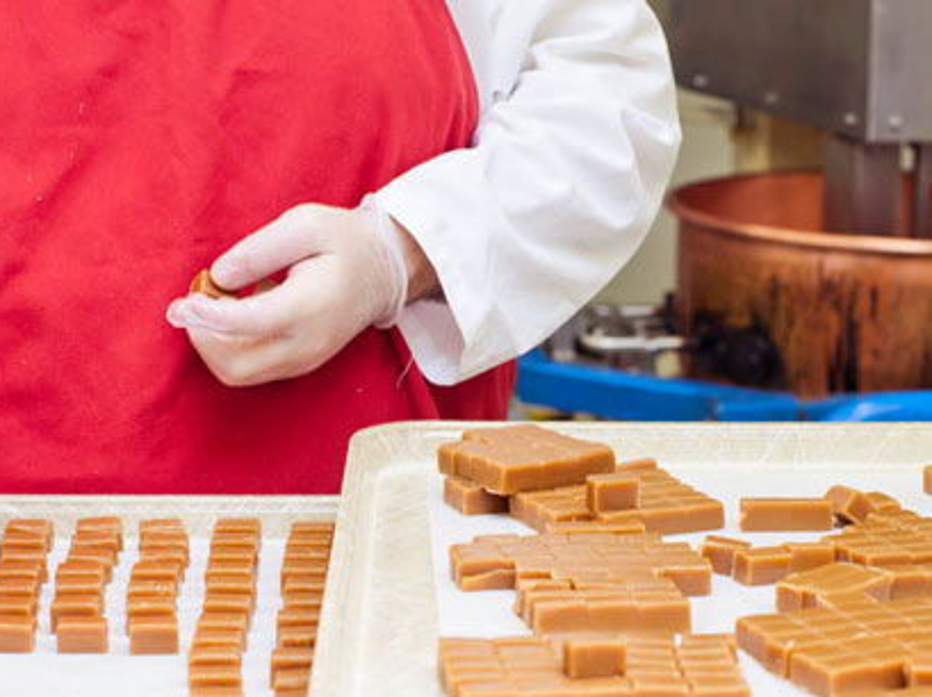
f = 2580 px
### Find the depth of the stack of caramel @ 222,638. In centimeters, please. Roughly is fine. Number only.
139

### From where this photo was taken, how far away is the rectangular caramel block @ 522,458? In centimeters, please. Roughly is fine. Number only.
157

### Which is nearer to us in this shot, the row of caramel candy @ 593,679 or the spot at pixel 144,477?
row of caramel candy @ 593,679

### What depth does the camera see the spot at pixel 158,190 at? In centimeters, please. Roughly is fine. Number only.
164

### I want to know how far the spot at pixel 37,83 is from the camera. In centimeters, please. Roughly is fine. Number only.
163

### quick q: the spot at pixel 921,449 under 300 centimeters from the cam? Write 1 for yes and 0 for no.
1

